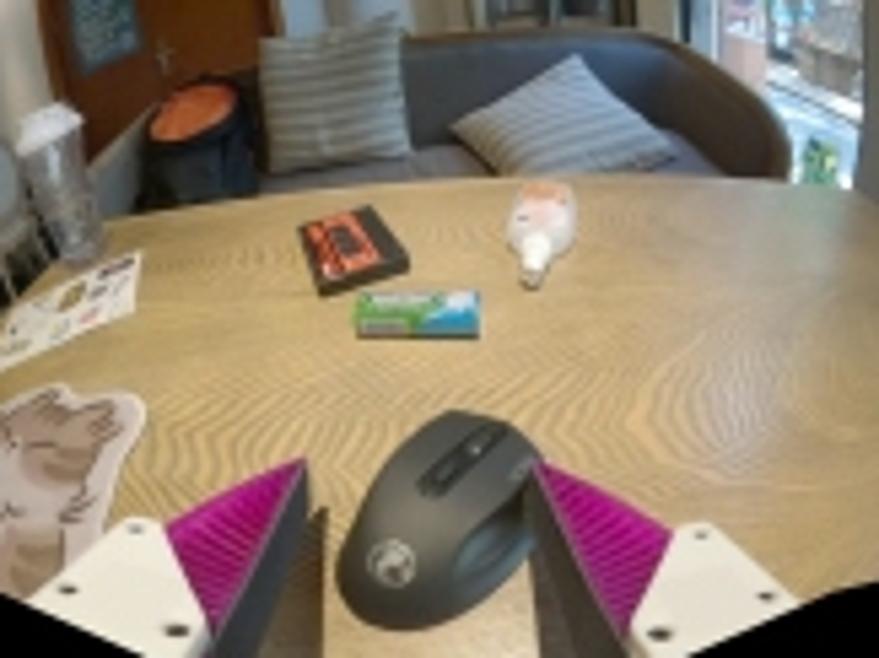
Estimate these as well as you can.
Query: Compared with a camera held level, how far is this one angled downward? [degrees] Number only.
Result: 39
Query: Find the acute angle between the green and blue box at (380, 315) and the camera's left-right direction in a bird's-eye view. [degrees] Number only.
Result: 8
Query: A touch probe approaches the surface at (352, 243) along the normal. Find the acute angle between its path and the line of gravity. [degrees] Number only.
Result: 0
